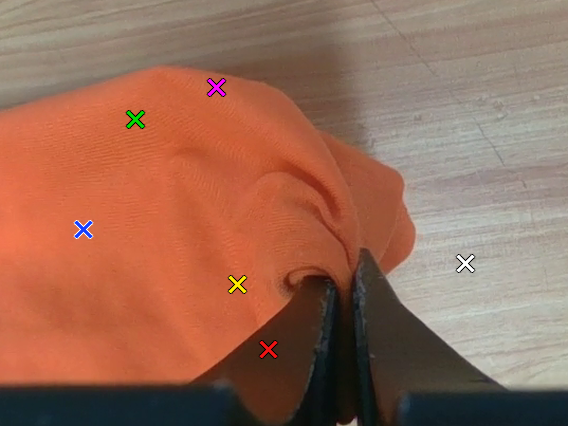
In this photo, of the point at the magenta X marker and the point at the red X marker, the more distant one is the point at the magenta X marker.
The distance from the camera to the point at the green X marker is 0.234 meters.
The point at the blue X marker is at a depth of 0.252 meters.
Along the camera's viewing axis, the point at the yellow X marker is 0.246 meters out.
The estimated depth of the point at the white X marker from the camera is 0.248 meters.
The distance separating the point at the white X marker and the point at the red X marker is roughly 0.172 meters.
